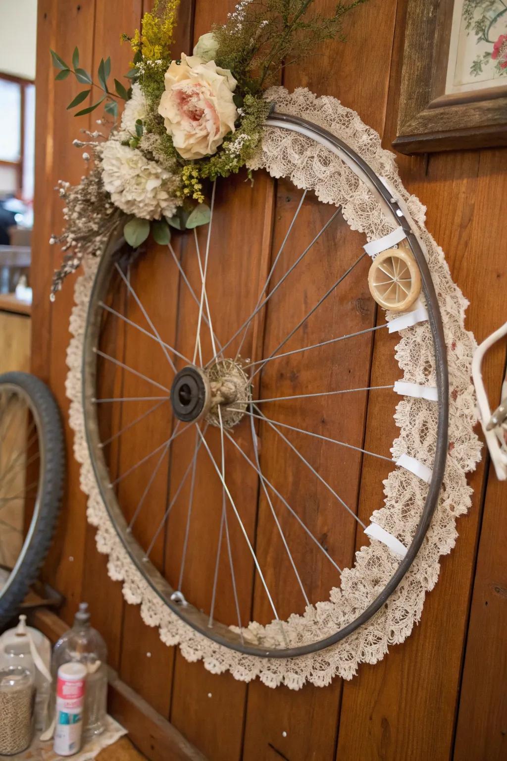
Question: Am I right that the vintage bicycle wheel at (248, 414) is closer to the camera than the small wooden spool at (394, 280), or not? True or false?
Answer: false

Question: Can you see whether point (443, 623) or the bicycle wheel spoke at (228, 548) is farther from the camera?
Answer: bicycle wheel spoke at (228, 548)

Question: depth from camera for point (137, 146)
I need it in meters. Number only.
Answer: 1.32

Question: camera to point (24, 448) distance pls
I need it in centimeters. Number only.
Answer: 173

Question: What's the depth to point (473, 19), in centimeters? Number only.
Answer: 104

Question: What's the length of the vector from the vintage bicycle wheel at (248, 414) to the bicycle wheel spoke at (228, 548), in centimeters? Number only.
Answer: 18

